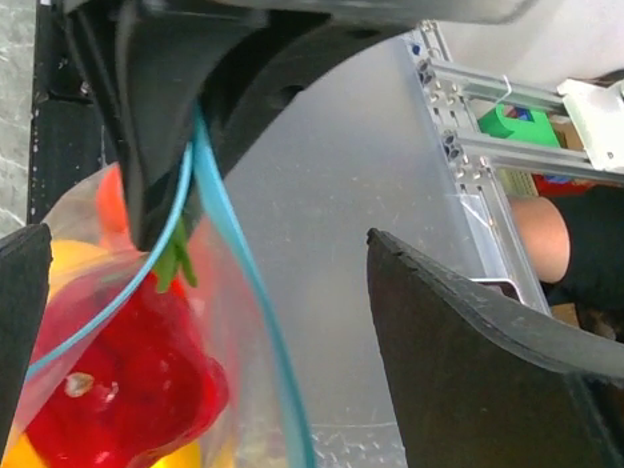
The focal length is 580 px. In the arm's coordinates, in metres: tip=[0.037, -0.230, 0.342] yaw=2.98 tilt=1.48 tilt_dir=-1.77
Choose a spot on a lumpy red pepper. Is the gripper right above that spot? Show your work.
Lumpy red pepper: pixel (139, 400)
Where the gripper would land: (150, 305)
Gap right in the picture: about 0.003 m
Gap up in the picture: about -0.028 m
Picture right, in the arm's axes = (cos(yaw), sin(yaw)) = (cos(2.98), sin(2.98)) = (-0.987, 0.161)
Picture up, in the arm's axes = (-sin(yaw), cos(yaw)) = (-0.161, -0.987)
Move = gap right * picture right + gap up * picture up = 0.003 * (-0.987, 0.161) + (-0.028) * (-0.161, -0.987) = (0.002, 0.028) m
New position = tip + move = (0.037, -0.230) + (0.002, 0.028) = (0.039, -0.202) m
Length of the move = sqrt(0.002^2 + 0.028^2) = 0.028 m
Lined up (within 0.02 m)? 0.028 >= 0.02, so no
